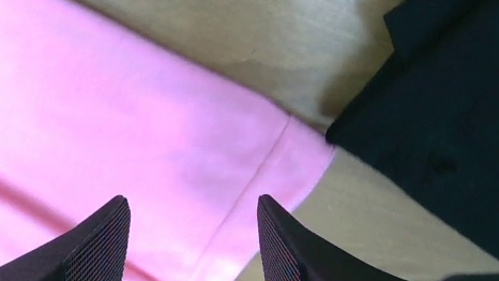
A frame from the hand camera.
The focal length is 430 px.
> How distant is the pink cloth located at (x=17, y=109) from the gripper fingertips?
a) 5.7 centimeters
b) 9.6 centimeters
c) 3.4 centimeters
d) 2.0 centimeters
b) 9.6 centimeters
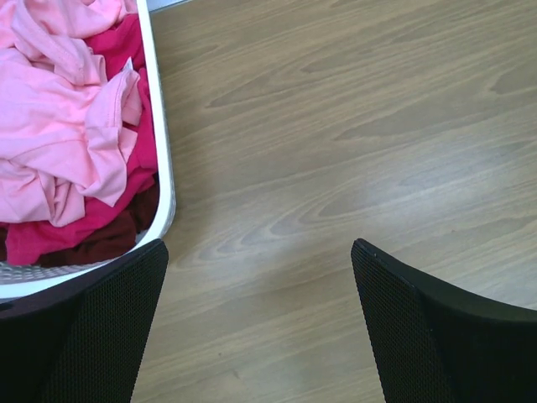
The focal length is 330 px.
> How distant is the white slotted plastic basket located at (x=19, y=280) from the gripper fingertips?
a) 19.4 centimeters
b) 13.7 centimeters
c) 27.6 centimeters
c) 27.6 centimeters
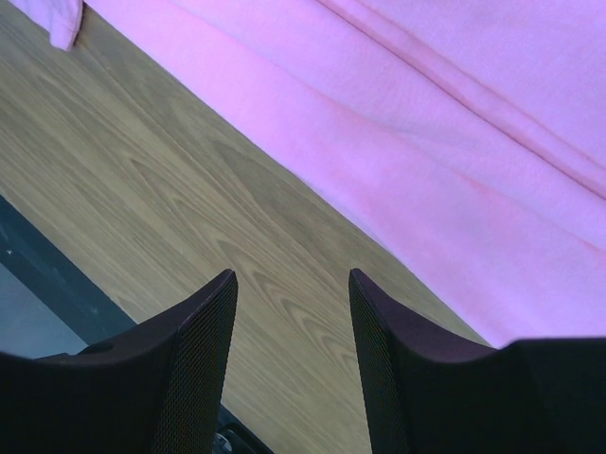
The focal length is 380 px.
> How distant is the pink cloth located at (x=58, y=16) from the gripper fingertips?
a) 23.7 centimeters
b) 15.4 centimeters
a) 23.7 centimeters
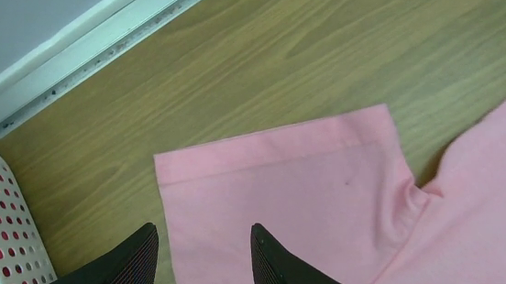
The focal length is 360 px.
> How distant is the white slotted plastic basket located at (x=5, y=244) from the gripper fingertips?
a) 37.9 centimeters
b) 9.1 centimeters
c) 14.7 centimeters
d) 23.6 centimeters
c) 14.7 centimeters
